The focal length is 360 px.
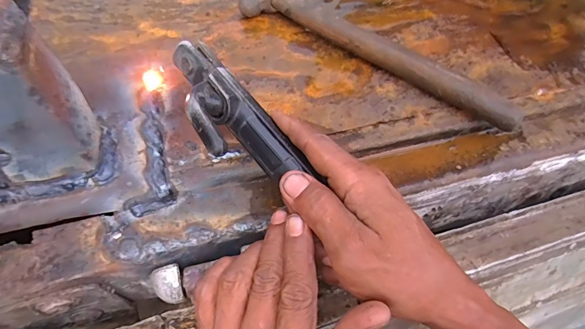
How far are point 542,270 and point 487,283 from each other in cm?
6.4

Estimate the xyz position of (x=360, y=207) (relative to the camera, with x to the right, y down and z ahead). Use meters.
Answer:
(0.040, 0.025, 0.203)

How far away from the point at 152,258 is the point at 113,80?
16.1 cm

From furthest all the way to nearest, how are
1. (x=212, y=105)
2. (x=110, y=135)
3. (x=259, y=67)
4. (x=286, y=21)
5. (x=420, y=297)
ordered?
(x=286, y=21), (x=259, y=67), (x=110, y=135), (x=212, y=105), (x=420, y=297)

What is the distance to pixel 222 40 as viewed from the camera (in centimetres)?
36.8

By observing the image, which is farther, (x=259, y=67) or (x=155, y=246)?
(x=259, y=67)

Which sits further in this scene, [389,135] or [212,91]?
[389,135]

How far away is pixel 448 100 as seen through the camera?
31.3 cm

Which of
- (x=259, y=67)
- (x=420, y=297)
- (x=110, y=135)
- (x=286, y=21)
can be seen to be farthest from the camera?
(x=286, y=21)

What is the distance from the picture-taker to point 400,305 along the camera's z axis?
0.190m

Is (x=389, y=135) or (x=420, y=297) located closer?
(x=420, y=297)

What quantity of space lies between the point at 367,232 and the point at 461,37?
0.293 m

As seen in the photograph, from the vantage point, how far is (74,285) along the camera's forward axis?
0.820ft

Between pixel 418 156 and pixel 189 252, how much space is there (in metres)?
0.205

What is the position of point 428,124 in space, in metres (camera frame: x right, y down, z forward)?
(0.122, -0.036, 0.311)

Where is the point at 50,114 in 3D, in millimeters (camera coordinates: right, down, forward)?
(-135, -28, 207)

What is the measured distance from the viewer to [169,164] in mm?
280

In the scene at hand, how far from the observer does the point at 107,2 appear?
39.6 centimetres

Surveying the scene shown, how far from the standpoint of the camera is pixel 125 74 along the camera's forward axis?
322 millimetres

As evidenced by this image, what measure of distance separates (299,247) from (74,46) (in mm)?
300

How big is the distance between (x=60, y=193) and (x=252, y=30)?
0.776 ft

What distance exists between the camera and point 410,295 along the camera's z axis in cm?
18.8

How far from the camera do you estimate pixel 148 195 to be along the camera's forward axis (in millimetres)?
263
